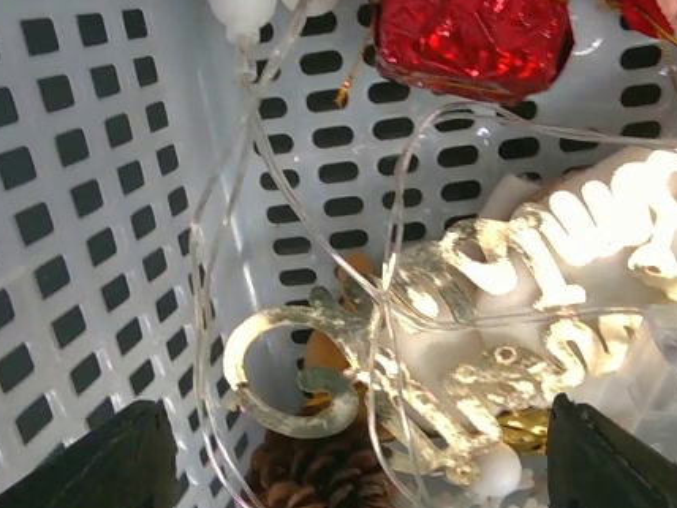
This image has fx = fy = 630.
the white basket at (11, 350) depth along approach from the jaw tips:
0.022 metres
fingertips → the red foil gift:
0.074 metres
